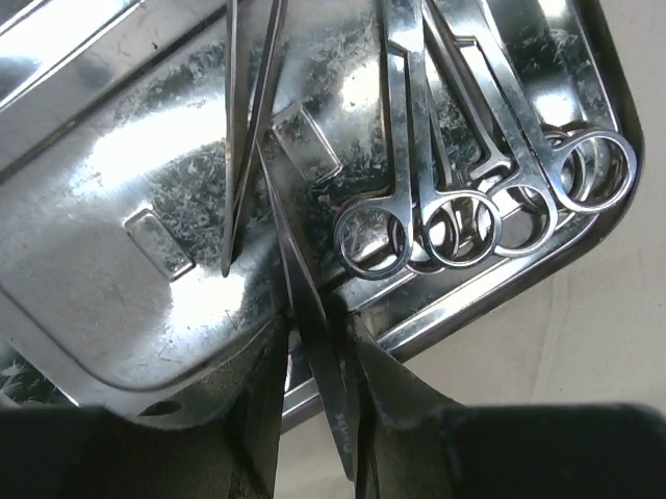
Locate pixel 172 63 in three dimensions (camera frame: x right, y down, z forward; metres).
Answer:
(-0.050, -0.057, 0.120)

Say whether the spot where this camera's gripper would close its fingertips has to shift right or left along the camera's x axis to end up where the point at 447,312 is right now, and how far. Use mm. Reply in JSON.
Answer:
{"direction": "right", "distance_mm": 48}

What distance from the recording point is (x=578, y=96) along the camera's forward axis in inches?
5.06

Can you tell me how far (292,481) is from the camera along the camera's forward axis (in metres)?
0.17

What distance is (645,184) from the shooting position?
0.14 m

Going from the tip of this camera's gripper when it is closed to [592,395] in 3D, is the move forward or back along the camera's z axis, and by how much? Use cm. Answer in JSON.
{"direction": "forward", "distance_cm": 2.2}

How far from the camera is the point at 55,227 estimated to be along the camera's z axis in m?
0.13

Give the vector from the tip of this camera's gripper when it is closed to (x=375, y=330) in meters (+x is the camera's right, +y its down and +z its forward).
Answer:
(0.021, 0.004, 0.002)

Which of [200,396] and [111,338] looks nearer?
[200,396]

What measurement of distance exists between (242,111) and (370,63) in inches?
1.65

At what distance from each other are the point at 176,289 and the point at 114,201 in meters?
0.04

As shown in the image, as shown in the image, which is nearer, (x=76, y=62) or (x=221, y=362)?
(x=76, y=62)

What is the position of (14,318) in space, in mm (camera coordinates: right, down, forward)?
(-115, 23, 141)

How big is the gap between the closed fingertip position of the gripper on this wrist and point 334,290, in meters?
0.01

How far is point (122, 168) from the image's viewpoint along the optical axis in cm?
12.8

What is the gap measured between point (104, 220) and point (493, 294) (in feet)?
0.45

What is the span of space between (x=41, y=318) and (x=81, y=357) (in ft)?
0.06

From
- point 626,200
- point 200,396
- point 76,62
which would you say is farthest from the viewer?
point 626,200

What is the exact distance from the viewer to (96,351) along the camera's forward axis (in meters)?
0.15

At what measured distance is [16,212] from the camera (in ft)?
0.43

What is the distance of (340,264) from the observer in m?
0.14

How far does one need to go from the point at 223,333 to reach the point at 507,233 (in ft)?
0.35

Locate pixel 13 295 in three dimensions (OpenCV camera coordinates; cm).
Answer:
(-11.3, 1.5, 13.9)

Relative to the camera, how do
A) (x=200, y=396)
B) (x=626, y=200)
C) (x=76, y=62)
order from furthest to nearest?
(x=626, y=200) > (x=76, y=62) > (x=200, y=396)

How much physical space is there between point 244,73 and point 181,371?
0.11m

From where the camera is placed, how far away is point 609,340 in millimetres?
162
